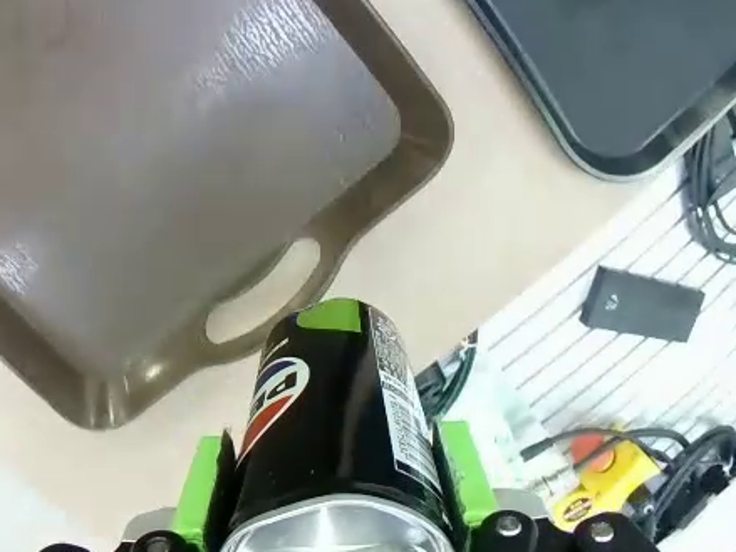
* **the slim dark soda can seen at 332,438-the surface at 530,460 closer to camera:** The slim dark soda can seen at 332,438.
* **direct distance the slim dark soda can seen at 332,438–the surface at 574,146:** 11.5 inches.
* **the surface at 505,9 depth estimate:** 12.6 inches.
